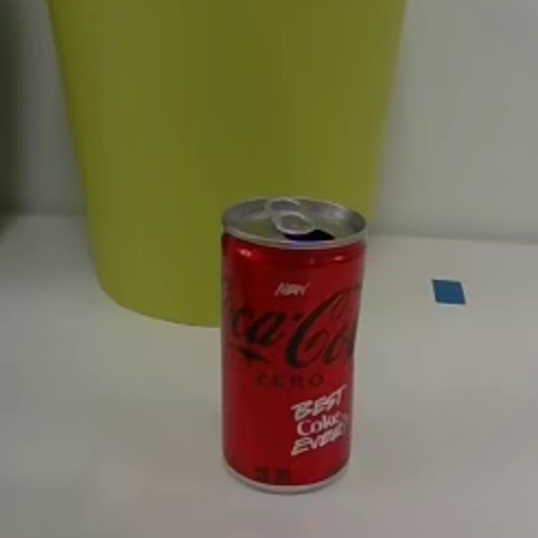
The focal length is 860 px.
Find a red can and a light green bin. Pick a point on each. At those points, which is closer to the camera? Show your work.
Red can: pixel (291, 346), depth ≈ 30.5 cm
Light green bin: pixel (230, 71), depth ≈ 39.4 cm
Depths: 30.5 < 39.4
Closer: red can
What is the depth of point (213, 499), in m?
0.332
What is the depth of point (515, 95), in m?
0.585
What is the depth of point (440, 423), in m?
0.399
